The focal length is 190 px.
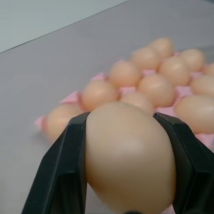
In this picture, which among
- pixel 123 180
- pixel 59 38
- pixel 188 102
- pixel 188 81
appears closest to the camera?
pixel 123 180

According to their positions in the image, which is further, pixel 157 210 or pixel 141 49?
pixel 141 49

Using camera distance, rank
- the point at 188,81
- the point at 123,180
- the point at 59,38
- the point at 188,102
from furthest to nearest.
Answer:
the point at 59,38
the point at 188,81
the point at 188,102
the point at 123,180

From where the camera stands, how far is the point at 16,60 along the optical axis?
27.3 centimetres

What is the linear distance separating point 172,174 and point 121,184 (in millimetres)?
20

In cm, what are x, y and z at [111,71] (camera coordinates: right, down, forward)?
(0.5, -3.9, 20.9)

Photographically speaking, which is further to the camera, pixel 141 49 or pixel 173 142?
pixel 141 49

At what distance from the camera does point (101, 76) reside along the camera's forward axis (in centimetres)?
21.0

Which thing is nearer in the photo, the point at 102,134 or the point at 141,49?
the point at 102,134

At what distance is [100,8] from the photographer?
1.464 ft

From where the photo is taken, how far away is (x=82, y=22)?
386mm

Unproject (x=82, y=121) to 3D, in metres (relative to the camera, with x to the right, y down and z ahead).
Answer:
(-0.011, 0.006, 0.084)

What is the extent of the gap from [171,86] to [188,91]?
0.024 metres

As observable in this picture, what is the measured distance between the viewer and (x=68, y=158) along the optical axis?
6.3 cm

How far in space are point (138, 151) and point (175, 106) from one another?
0.133 metres

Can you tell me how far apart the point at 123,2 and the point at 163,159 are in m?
0.517

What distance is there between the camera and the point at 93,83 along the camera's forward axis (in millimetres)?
187

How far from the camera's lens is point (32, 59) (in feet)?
0.913

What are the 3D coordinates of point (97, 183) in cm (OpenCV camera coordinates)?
(-0.4, 3.0, 7.2)

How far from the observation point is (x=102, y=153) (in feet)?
0.231

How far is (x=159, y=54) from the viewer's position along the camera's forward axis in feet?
0.791
